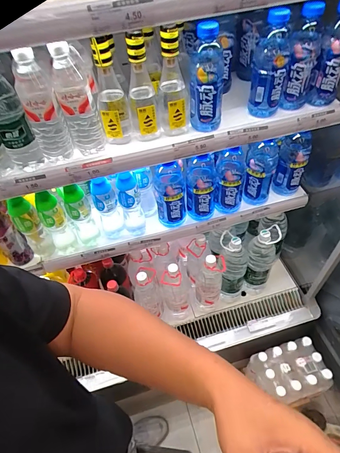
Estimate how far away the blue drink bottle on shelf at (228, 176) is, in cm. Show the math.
Endpoints: (230, 148), (230, 213)
Actual span ≈ 19.1 cm
Apparent span = 213 - 148 = 65 px
Focal length ≈ 300 px
Depth = focal length * actual span / apparent span = 300 * 19.1 / 65 = 88.2 cm
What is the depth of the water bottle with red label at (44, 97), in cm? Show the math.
Endpoints: (16, 48), (63, 160)
Actual span ≈ 23.5 cm
Apparent span = sqrt((63 - 16)^2 + (160 - 48)^2) = 121 px
Depth = focal length * actual span / apparent span = 300 * 23.5 / 121 = 58.3 cm
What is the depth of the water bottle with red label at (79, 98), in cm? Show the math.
Endpoints: (64, 41), (86, 155)
Actual span ≈ 22.4 cm
Apparent span = sqrt((86 - 64)^2 + (155 - 41)^2) = 116 px
Depth = focal length * actual span / apparent span = 300 * 22.4 / 116 = 57.9 cm
